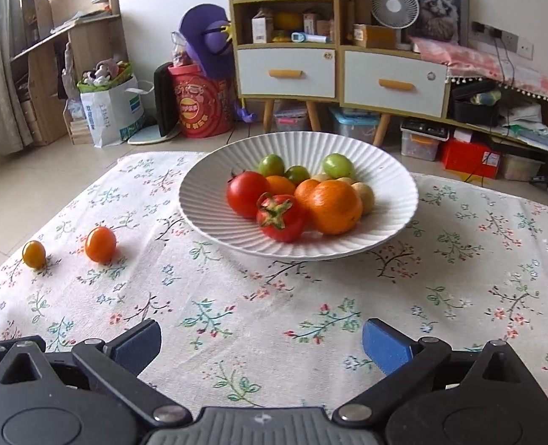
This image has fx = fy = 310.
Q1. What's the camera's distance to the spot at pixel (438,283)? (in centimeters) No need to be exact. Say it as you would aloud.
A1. twenty-one centimetres

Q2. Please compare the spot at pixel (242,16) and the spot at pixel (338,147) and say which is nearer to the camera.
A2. the spot at pixel (338,147)

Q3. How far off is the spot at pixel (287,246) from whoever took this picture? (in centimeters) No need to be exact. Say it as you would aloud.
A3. twenty-one centimetres

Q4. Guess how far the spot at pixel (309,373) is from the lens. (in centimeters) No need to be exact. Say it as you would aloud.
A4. sixteen centimetres

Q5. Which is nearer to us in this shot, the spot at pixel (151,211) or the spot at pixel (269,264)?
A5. the spot at pixel (269,264)

